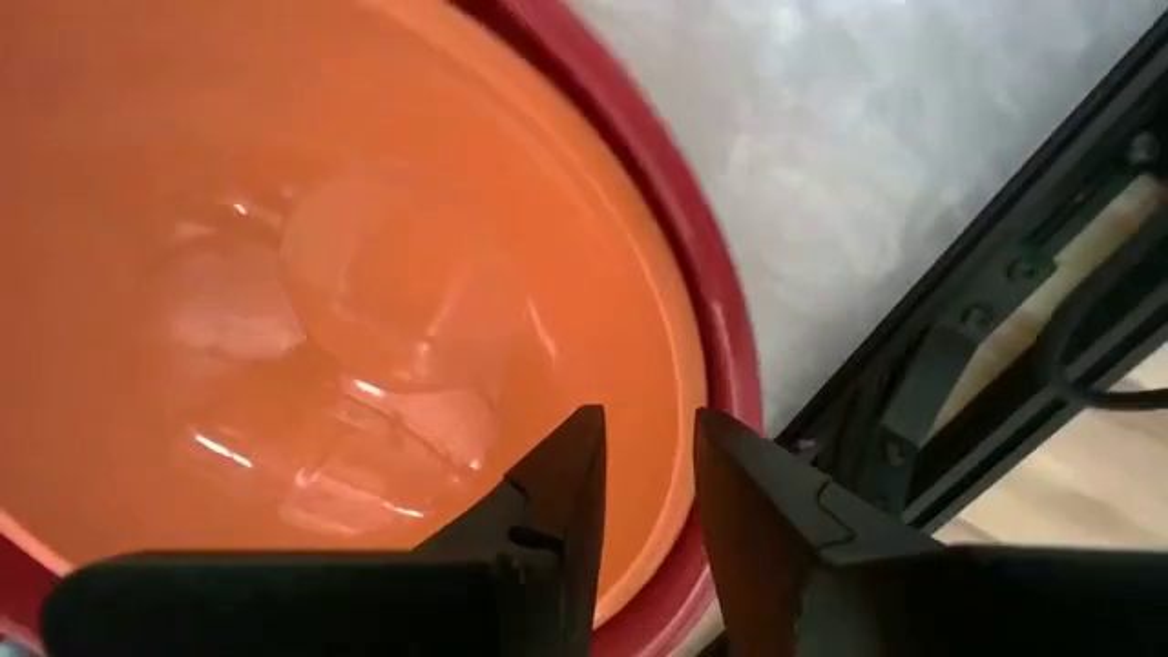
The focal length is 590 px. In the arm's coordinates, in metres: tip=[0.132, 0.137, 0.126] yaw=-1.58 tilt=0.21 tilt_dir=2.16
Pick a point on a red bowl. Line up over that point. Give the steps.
Red bowl: at (730, 329)
Spot straight below the gripper: (668, 252)
Gap right in the image: about 0.017 m
Gap up in the image: about 0.005 m (measured in the arm's xy plane; from this camera angle, the point appears below the landing spot)
Image right, in the arm's axes = (cos(yaw), sin(yaw)) = (cos(-1.58), sin(-1.58)) = (-0.009, -1.000)
Image up, in the arm's axes = (-sin(yaw), cos(yaw)) = (1.000, -0.009)
Move = gap right * image right + gap up * image up = 0.017 * (-0.009, -1.000) + 0.005 * (1.000, -0.009) = (0.005, -0.017) m
New position = tip + move = (0.132, 0.137) + (0.005, -0.017) = (0.137, 0.120) m
Distance to move = sqrt(0.005^2 + (-0.017)^2) = 0.018 m
Lined up already (within 0.02 m)? 0.018 < 0.02, so yes
